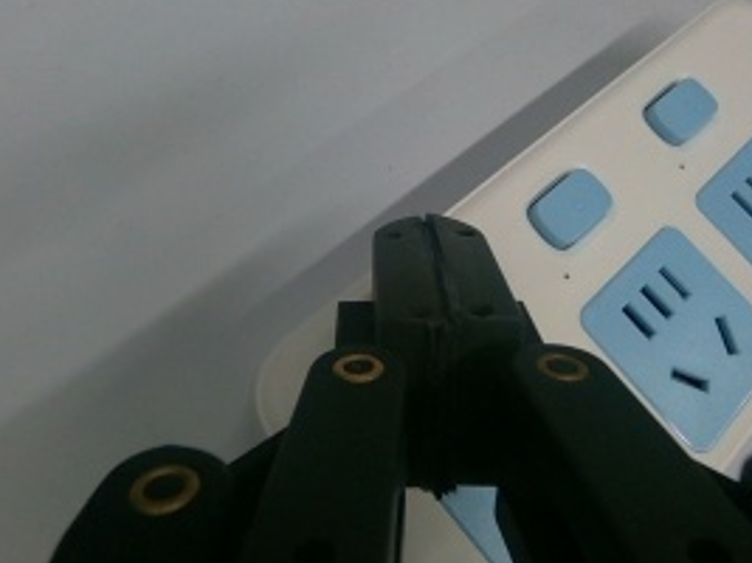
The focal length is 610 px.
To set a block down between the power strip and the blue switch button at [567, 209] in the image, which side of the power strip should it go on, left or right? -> left
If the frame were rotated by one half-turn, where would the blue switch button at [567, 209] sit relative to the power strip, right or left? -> right
